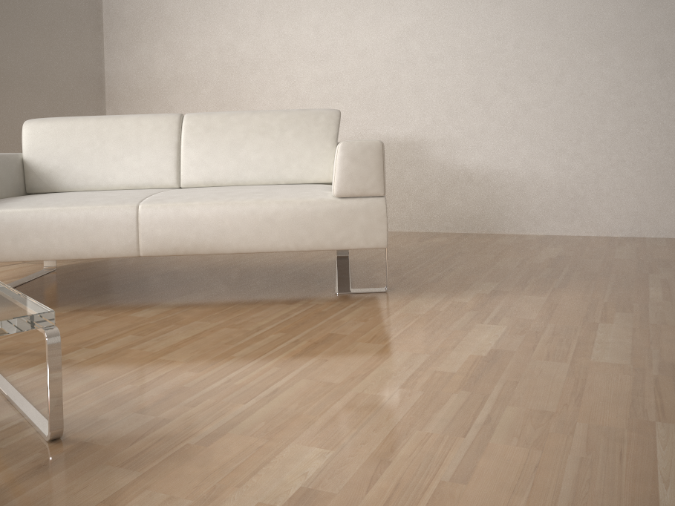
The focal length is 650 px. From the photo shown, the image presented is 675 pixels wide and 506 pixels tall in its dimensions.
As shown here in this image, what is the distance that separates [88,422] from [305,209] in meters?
1.09

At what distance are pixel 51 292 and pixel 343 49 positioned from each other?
7.81 feet

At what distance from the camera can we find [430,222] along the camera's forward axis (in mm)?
4102

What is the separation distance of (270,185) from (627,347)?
1.54 meters

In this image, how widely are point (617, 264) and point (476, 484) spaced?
2032 mm

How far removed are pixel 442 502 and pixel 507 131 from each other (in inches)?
120

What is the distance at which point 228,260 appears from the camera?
11.0ft

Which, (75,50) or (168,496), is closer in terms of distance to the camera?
(168,496)

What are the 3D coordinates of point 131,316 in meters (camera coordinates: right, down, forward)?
(-0.70, 0.21, 2.31)

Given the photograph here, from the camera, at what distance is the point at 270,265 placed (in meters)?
3.18

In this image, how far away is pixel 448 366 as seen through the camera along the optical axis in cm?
169

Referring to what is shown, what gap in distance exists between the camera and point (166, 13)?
4717 mm

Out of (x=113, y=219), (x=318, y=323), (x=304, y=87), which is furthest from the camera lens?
(x=304, y=87)

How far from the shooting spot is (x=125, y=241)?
92.3 inches

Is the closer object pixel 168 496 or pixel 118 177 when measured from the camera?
pixel 168 496

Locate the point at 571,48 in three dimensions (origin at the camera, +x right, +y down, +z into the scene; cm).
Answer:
(134, -116, 356)

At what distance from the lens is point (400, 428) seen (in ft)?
4.43

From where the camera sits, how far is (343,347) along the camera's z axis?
6.15 feet

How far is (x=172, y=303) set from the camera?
8.14ft

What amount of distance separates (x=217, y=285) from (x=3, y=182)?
3.28 feet

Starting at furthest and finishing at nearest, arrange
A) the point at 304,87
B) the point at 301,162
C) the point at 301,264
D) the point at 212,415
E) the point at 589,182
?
the point at 304,87
the point at 589,182
the point at 301,264
the point at 301,162
the point at 212,415

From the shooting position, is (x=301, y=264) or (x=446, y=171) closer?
(x=301, y=264)

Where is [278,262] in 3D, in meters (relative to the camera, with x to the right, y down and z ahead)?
(-0.29, 0.04, 3.25)
